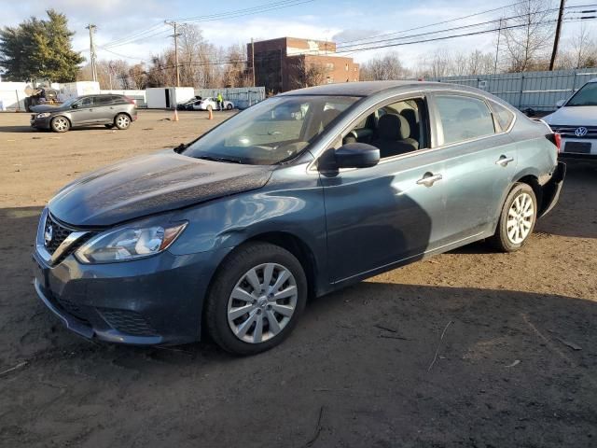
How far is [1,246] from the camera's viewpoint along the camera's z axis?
544 centimetres

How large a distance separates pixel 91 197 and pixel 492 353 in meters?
2.90

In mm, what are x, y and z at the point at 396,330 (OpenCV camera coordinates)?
(725, 787, 3621)

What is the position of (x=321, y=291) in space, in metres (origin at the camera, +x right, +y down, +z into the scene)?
(0.17, 0.50, 3.60)

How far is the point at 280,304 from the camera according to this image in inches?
132

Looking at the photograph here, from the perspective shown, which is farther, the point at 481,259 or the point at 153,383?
the point at 481,259

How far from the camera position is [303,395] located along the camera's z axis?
288 centimetres

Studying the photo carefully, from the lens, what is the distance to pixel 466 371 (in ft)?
10.1

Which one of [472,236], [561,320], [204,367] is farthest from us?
[472,236]

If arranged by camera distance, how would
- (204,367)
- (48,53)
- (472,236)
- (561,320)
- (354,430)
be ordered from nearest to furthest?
1. (354,430)
2. (204,367)
3. (561,320)
4. (472,236)
5. (48,53)

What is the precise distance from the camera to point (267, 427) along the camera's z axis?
261cm

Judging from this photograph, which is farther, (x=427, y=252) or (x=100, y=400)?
(x=427, y=252)

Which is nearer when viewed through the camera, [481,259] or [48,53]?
[481,259]

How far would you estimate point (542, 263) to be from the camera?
4910 millimetres

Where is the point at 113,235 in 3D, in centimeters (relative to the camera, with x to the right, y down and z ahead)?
(-108, 7, 288)

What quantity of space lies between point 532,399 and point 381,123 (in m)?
2.33

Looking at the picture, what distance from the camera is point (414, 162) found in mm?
4012

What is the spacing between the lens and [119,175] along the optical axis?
376 centimetres

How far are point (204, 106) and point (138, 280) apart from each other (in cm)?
5046

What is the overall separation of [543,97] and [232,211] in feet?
94.2

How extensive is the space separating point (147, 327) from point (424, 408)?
1.66 metres

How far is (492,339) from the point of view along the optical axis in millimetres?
3484

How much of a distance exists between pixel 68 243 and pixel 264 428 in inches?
63.6
